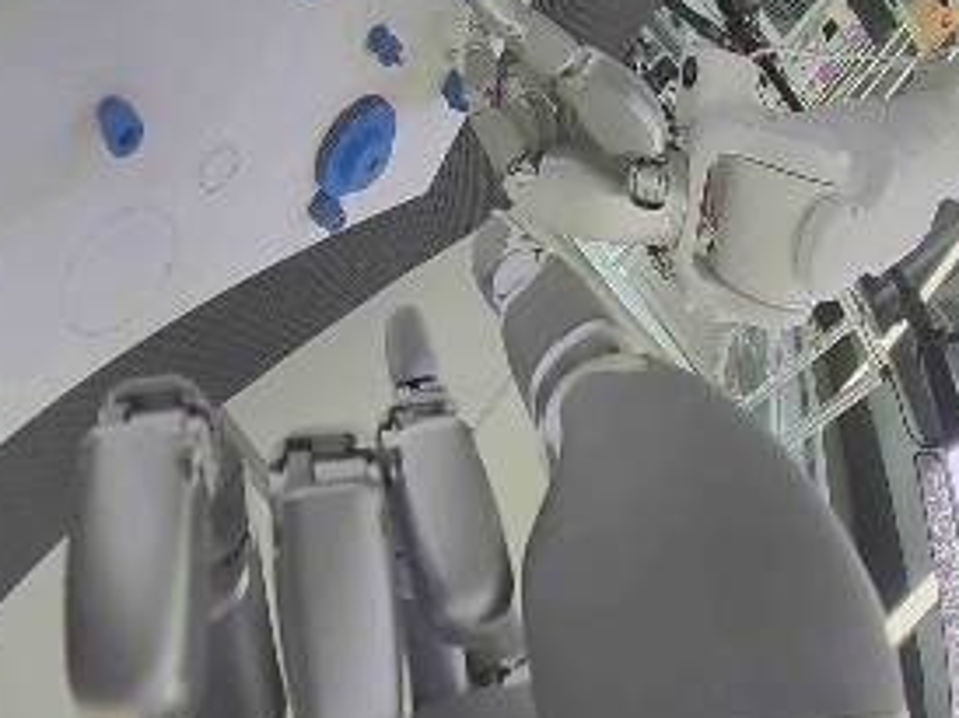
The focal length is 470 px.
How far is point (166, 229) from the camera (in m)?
0.180
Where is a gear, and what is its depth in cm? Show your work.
Pixel: (358, 141)
Edges: (322, 185), (393, 113)
Size in pixels = sqrt((393 - 322)^2 + (185 - 113)^2) = 101 px
Actual size: about 5.8 cm
Depth = focal length * actual size / size in pixels = 470 * 5.8 / 101 = 27.0 cm
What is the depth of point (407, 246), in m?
0.507
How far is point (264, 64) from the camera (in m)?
0.170
